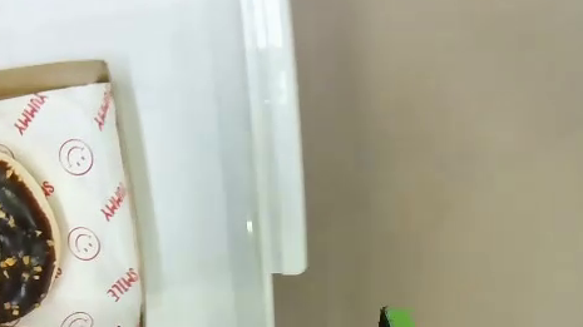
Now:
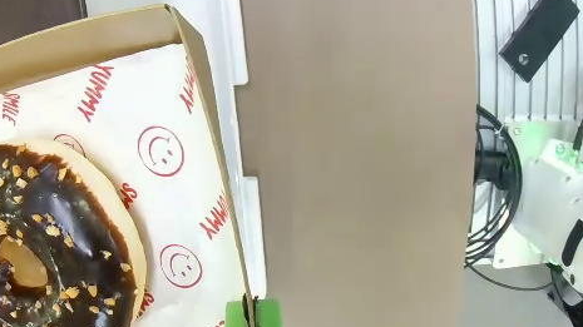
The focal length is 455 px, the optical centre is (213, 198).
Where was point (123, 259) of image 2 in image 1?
moved
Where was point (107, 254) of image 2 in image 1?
moved
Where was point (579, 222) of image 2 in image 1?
out of view
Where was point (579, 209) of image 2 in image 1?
out of view
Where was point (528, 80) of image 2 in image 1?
out of view
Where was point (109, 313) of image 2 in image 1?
moved
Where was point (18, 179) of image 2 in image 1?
moved
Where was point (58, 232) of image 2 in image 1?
moved
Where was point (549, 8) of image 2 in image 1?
out of view
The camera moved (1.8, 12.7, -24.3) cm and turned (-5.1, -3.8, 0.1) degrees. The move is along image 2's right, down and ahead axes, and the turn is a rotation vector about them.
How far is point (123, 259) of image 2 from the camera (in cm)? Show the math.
Match in image 1: it moved, so can't triangulate
Depth ≈ 15.2 cm
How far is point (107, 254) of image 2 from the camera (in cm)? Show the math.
Match in image 1: it moved, so can't triangulate
Depth ≈ 14.8 cm
